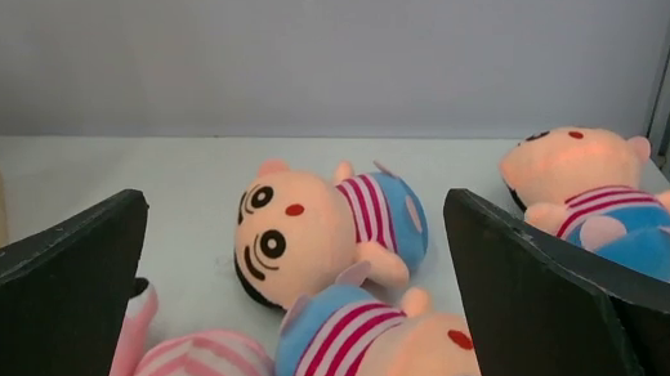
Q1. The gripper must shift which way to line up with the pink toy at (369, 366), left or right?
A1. right

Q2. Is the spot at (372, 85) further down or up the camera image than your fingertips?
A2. up

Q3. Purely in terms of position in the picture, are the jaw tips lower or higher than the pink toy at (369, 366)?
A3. higher

